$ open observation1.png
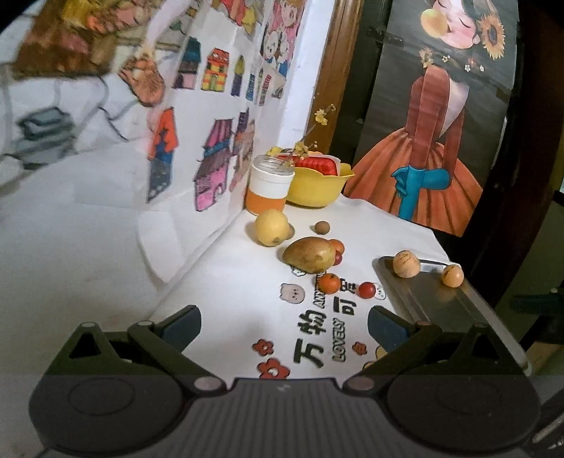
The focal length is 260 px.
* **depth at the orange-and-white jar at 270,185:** 47.3 cm
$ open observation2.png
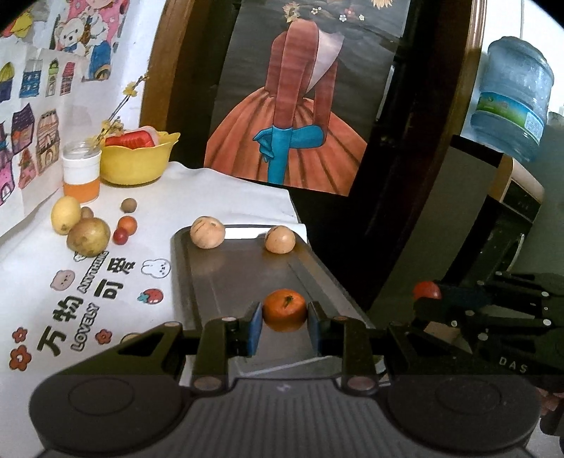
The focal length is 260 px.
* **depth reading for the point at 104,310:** 23.0 cm
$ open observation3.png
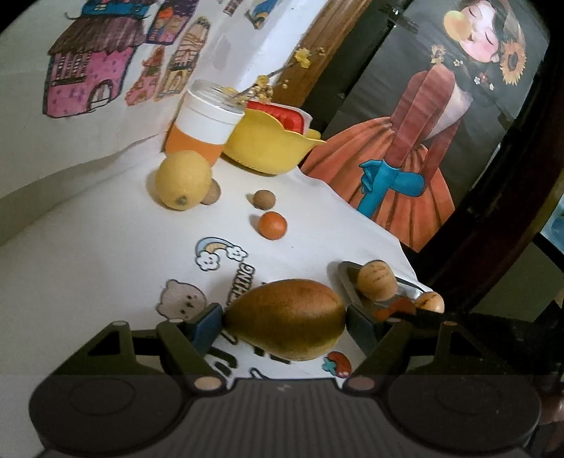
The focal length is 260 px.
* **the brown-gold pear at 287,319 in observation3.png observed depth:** 13.3 cm
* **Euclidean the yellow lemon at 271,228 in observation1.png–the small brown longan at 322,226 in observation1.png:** 13.5 cm
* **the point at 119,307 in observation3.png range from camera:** 13.2 cm
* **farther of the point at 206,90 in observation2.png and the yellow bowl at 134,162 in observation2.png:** the point at 206,90 in observation2.png
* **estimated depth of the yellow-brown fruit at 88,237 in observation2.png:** 26.4 cm
